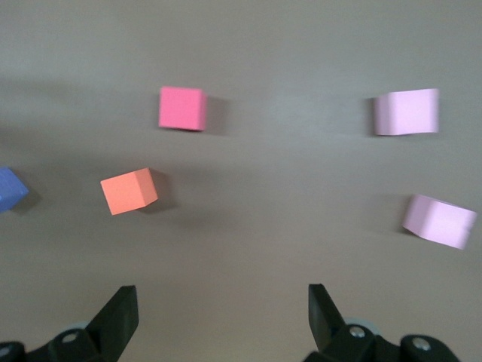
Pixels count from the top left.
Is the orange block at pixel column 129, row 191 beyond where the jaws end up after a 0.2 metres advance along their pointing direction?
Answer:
Yes.
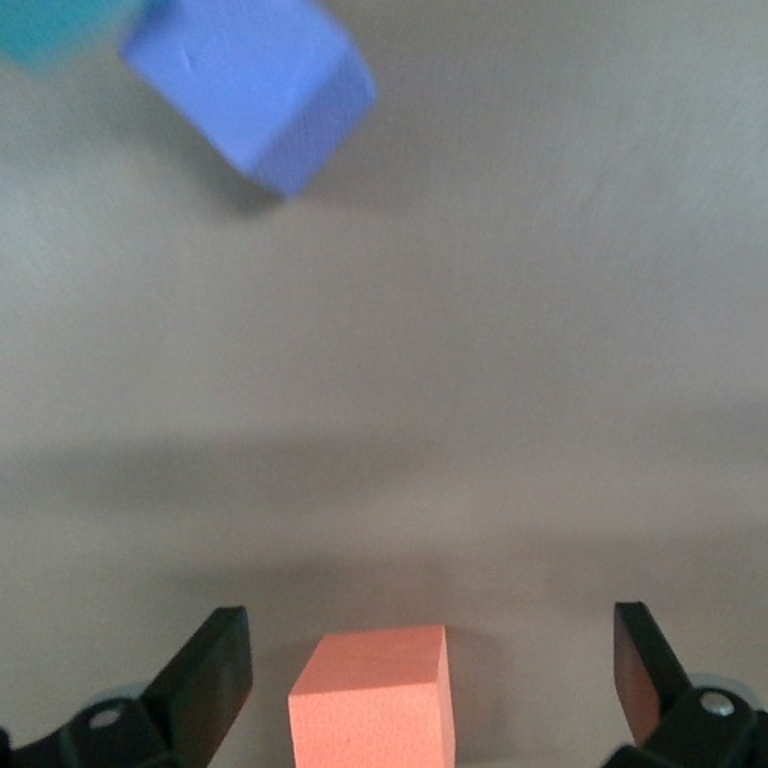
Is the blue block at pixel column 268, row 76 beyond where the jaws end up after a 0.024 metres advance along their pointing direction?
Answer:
Yes.
